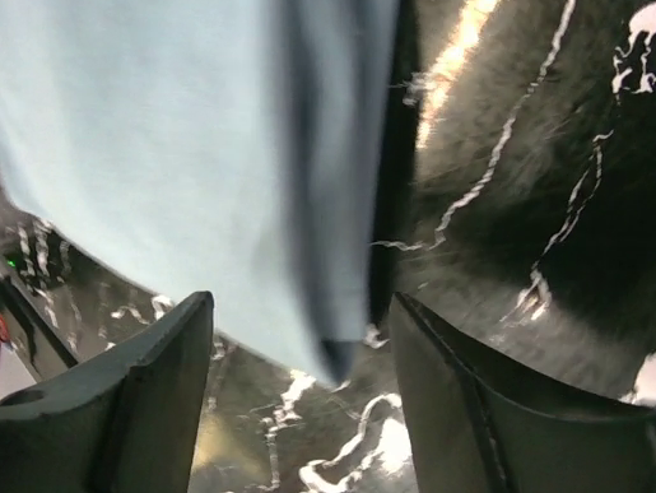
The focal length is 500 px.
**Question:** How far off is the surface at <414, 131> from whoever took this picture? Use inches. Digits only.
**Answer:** 6

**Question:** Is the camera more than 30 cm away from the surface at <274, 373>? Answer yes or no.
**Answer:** No

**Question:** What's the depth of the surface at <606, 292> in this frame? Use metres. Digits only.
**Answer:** 0.13

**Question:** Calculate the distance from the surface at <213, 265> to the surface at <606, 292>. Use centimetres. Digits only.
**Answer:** 13

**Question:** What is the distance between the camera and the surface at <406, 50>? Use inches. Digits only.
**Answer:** 6

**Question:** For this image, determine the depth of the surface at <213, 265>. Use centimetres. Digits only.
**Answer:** 19

